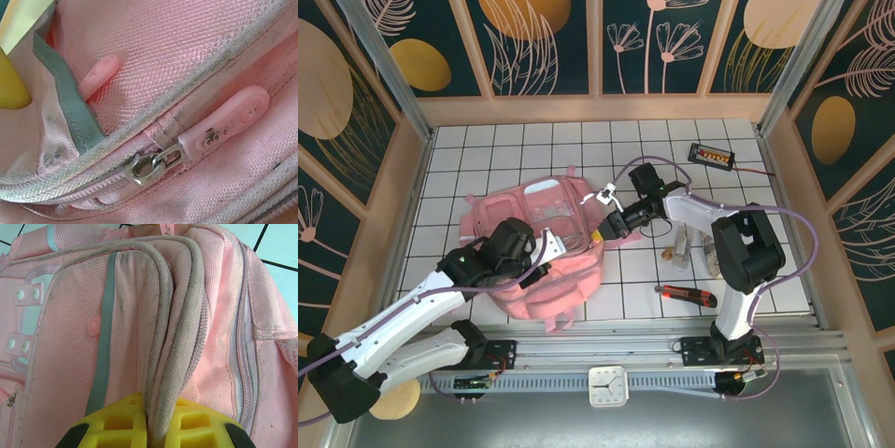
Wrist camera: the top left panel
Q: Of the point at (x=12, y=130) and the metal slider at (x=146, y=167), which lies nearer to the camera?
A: The metal slider at (x=146, y=167)
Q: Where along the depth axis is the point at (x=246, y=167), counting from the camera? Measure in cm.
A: About 8.3 centimetres
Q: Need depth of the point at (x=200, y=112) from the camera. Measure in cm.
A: About 9.0 centimetres
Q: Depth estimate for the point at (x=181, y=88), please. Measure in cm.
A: About 8.8 centimetres
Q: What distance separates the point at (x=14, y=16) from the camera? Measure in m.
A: About 0.695 metres
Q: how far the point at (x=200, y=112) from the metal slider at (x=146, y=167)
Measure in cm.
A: About 2.1 centimetres
